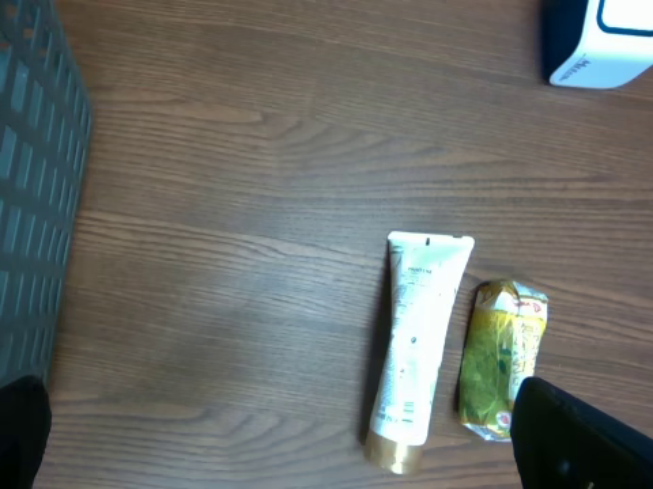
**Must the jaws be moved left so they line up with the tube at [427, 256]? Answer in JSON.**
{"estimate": false}

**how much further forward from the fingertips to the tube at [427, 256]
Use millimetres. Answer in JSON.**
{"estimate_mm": 285}

